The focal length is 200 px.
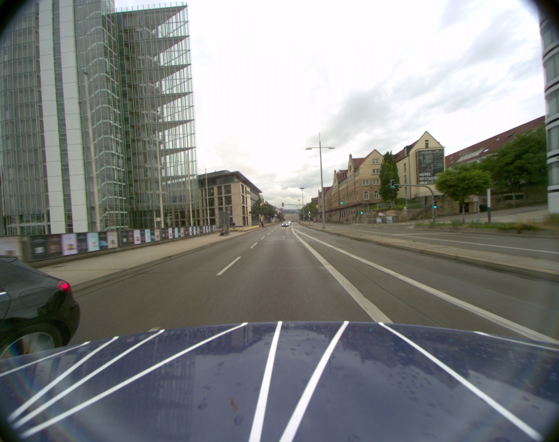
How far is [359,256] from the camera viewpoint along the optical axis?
27.7ft

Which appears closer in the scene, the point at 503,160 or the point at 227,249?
the point at 227,249

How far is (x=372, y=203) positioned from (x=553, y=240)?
4350 centimetres

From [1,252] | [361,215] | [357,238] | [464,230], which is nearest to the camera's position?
[1,252]

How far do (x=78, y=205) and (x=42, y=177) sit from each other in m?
11.4

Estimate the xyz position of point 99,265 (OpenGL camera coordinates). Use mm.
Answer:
(-7080, -1665, -7693)

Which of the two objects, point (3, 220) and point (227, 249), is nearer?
point (227, 249)

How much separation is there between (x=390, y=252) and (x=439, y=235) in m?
11.8

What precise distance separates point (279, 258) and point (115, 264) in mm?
6678

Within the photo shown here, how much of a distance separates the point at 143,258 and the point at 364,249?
425 inches

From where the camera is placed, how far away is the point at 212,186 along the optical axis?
69.8 m

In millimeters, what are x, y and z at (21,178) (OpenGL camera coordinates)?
(-64097, 10938, -48580)

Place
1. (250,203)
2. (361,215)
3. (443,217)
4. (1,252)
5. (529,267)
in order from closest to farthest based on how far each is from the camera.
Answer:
(529,267) < (1,252) < (443,217) < (361,215) < (250,203)

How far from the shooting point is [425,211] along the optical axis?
42.5 meters

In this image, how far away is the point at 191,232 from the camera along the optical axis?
20.0 metres

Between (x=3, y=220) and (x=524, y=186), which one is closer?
(x=524, y=186)

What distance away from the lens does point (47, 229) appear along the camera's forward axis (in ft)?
159

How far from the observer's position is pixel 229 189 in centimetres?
6801

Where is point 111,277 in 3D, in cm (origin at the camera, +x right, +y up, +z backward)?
(-517, -164, -599)

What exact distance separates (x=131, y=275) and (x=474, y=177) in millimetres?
27227

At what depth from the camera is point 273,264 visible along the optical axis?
743 centimetres

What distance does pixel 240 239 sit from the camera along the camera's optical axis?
19131 millimetres

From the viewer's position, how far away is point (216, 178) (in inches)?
2855
